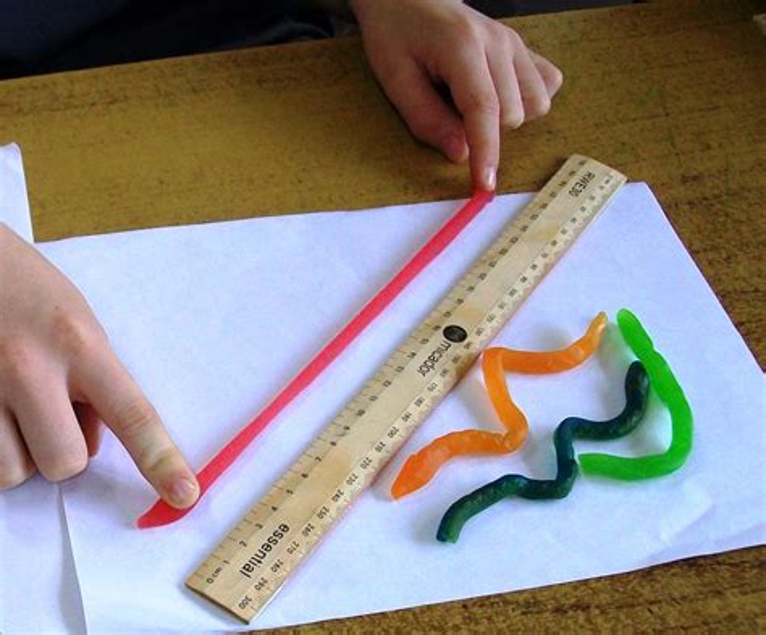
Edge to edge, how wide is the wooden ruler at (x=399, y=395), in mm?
28 mm
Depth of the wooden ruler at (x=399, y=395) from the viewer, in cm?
74.5 cm
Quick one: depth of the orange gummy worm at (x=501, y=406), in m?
0.742 m
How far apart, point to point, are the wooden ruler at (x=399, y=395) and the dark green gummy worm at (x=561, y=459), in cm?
8.0 cm
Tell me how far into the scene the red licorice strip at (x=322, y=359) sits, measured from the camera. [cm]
76.4 cm
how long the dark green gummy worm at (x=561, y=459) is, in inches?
4.4 in
